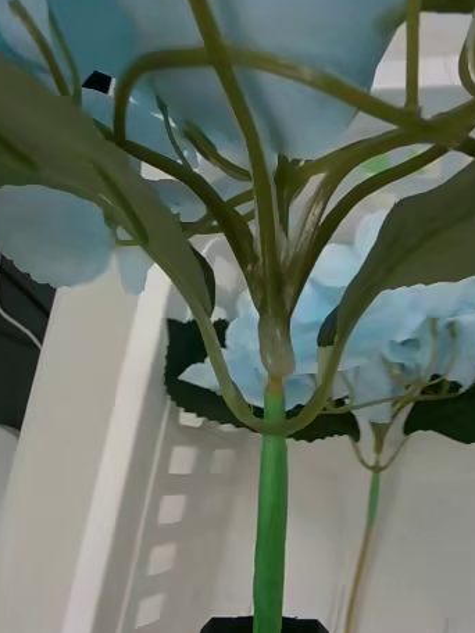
Q1. What depth does the camera see the point at x=306, y=536 at?
A1. 297 mm.

Q2. Check: the point at x=43, y=601 nearer than 160 mm to camera?
A2. No.

Q3. Camera-to-point at x=56, y=367 range?
A3. 415 mm.

